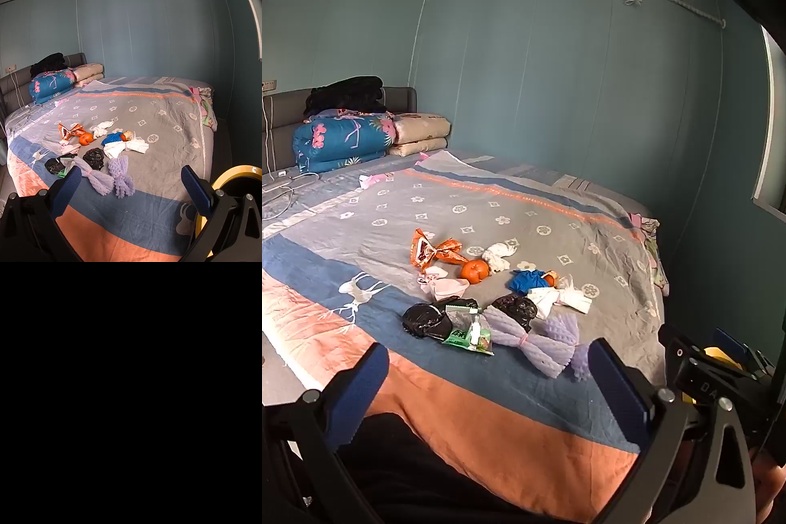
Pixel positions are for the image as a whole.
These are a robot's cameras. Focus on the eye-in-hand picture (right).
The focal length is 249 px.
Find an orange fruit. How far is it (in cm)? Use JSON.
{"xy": [474, 271], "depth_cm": 49.6}
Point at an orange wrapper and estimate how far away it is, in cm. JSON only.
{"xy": [433, 250], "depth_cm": 52.8}
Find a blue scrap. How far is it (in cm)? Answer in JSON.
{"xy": [525, 280], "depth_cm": 49.5}
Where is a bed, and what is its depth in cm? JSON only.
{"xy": [487, 423], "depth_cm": 26.3}
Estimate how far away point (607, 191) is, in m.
1.472
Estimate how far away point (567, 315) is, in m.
0.408
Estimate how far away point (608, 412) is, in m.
0.285
